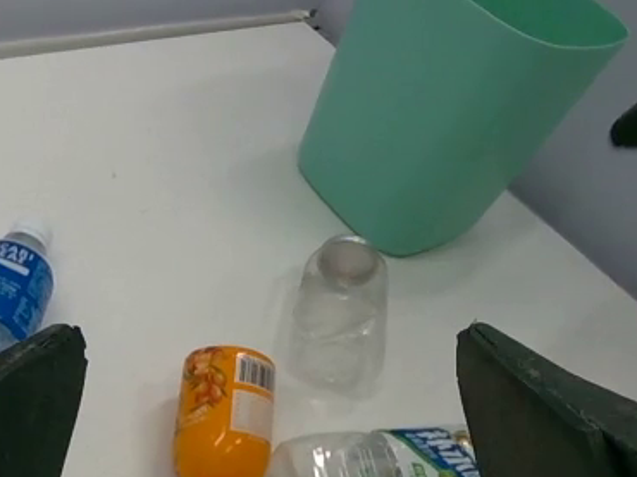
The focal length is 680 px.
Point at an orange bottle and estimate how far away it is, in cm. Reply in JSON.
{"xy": [228, 386], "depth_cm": 42.3}
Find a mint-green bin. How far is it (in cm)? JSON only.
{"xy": [469, 50], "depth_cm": 51.7}
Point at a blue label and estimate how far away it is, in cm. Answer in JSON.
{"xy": [2, 283], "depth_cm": 42.4}
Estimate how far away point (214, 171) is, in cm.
67.2
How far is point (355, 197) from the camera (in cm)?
66.2
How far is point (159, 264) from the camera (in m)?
0.563
